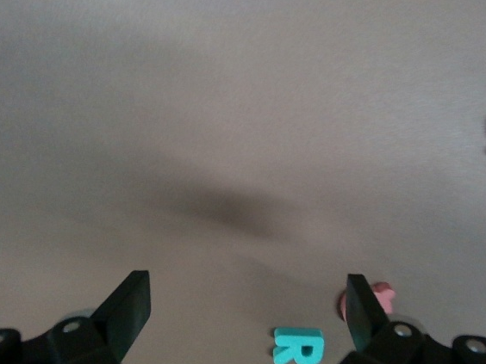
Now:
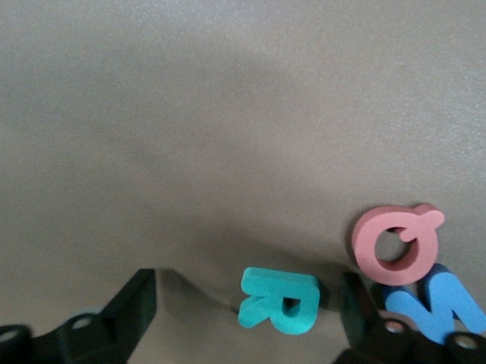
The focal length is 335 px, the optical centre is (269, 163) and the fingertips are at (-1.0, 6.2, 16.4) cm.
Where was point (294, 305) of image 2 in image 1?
[309, 350]
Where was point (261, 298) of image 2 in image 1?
[287, 347]
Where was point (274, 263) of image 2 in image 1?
[294, 323]
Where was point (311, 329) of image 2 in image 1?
[319, 363]
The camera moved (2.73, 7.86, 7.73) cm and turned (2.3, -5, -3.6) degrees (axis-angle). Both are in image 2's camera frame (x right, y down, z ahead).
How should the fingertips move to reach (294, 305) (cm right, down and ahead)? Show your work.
In image 1: (309, 350)
Lens distortion: small
Without the rotation = (309, 350) rotated by (-2.3, 5, 3.6) degrees = (328, 374)
Shift in y = 374 − 305 = 69 px
Pixels from centre = 374 − 163 = 211 px
Depth = (focal length × move down − pixels from centre × move ahead) / shift = (335 × 7.86 − 211 × 7.73) / 69 = (2633.1 − 1631.03) / 69 = 1002.07 / 69 = 14.5 cm
Right of the camera = (x − centre x) × depth / focal length = (294 − 269) × 14.5 / 335 = 1.1 cm
Down from the camera = (y − centre y) × depth / focal length = (305 − 163) × 14.5 / 335 = 6.1 cm
From the fingertips = (right, down, depth) − fingertips = (1.1, 6.1, 14.5) − (-1.0, 6.2, 16.4) = (2.1, -0.1, -1.9) cm
Between the fingers? maybe
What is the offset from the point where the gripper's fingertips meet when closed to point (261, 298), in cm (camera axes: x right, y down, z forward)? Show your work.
In image 1: (287, 347)
Lens distortion: small
Without the rotation = (287, 347) rotated by (-2.3, 5, 3.6) degrees = (305, 368)
Shift in y = 368 − 298 = 70 px
Pixels from centre = 368 − 163 = 205 px
Depth = (focal length × move down − pixels from centre × move ahead) / shift = (335 × 7.86 − 205 × 7.73) / 70 = (2633.1 − 1584.65) / 70 = 1048.45 / 70 = 15.0 cm
Right of the camera = (x − centre x) × depth / focal length = (261 − 269) × 15.0 / 335 = -0.4 cm
Down from the camera = (y − centre y) × depth / focal length = (298 − 163) × 15.0 / 335 = 6.0 cm
From the fingertips = (right, down, depth) − fingertips = (-0.4, 6.0, 15.0) − (-1.0, 6.2, 16.4) = (0.6, -0.2, -1.4) cm
Between the fingers? yes
